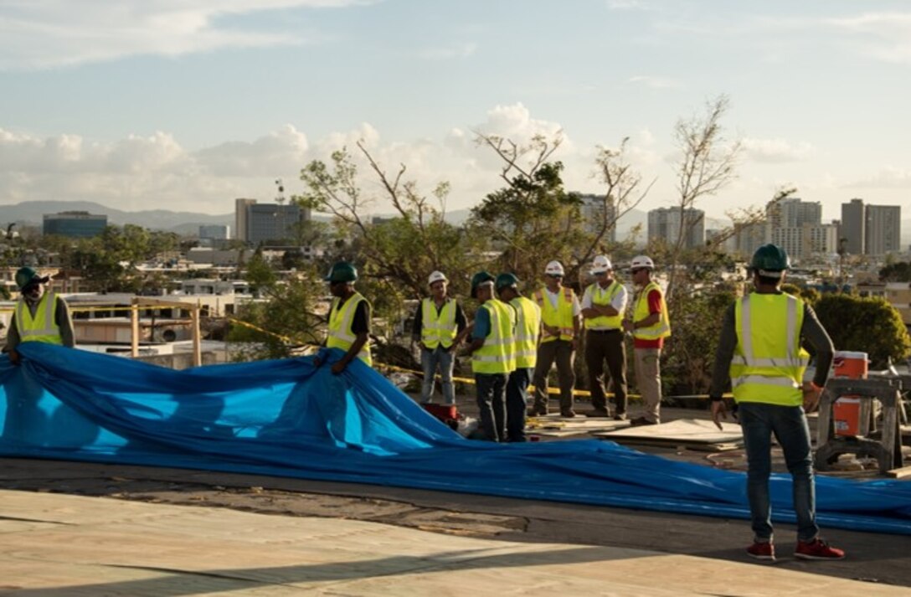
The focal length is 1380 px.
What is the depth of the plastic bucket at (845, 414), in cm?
1283.6
